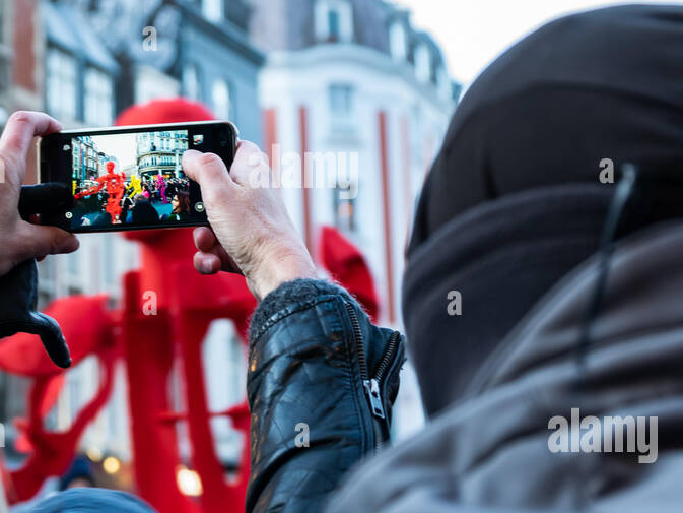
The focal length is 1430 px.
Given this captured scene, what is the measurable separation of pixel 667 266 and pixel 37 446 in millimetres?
7211

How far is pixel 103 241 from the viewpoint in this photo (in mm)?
28167

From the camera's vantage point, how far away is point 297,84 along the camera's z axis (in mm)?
47035

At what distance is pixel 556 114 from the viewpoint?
4.20 ft

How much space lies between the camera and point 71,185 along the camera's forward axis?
2138 millimetres

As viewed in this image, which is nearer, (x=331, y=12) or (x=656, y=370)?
(x=656, y=370)

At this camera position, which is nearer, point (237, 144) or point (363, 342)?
point (363, 342)

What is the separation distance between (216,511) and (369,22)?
4312cm

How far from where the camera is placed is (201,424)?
7.15m

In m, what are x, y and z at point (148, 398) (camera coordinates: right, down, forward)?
(-0.99, 0.73, 7.36)

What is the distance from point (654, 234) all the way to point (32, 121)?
1.11m

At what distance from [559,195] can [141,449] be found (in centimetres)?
620

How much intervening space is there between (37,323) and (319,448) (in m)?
0.48

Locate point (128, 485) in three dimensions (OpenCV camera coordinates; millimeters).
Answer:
(-4118, 4409, 27617)

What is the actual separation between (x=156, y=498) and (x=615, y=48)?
6.11 metres

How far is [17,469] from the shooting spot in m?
8.35

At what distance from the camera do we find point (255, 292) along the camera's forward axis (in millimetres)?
1862

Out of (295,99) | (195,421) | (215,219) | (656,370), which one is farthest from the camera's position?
(295,99)

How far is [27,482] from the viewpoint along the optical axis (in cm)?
819

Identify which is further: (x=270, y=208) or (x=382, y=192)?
(x=382, y=192)

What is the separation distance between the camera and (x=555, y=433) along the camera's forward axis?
113 centimetres

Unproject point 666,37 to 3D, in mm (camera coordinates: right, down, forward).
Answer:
(295, -200, 1303)

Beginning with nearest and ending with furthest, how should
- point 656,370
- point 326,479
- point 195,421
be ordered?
1. point 656,370
2. point 326,479
3. point 195,421
